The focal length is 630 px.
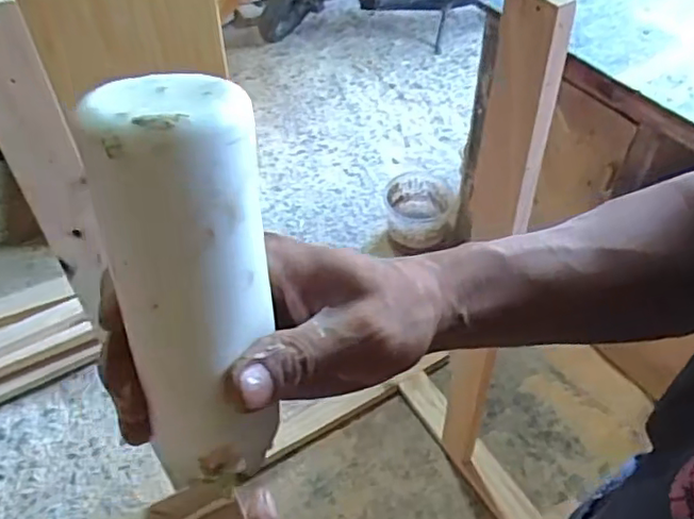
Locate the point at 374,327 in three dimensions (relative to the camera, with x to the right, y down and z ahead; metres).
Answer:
(0.011, 0.027, 0.256)

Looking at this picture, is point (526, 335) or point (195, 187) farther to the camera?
point (526, 335)

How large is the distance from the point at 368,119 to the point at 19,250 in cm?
127.2

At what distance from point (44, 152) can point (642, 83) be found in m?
0.969

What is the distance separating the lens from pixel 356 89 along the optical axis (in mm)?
2510

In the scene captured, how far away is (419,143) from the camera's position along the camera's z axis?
2.278 metres

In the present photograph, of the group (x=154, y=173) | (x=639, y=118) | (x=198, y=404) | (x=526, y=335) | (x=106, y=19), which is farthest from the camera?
(x=106, y=19)

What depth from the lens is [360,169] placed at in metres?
2.179

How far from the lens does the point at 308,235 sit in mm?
1980

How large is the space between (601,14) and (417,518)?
113.8 centimetres

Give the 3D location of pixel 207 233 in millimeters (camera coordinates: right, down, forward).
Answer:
(-44, -8, 198)

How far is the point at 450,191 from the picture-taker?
1.940m

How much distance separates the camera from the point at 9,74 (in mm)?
660

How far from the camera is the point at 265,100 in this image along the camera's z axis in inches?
96.11

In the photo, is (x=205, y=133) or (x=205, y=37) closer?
(x=205, y=133)

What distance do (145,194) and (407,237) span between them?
169.0cm

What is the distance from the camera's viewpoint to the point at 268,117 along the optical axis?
237.1 centimetres

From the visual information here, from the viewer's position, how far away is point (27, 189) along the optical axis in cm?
74.2

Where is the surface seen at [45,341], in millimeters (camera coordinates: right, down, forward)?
(-775, 212, 1616)

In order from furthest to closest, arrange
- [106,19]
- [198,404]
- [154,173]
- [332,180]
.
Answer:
[332,180], [106,19], [198,404], [154,173]

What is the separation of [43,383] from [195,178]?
162.0 cm

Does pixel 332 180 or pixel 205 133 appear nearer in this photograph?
pixel 205 133

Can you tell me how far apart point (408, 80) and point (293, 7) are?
564 millimetres
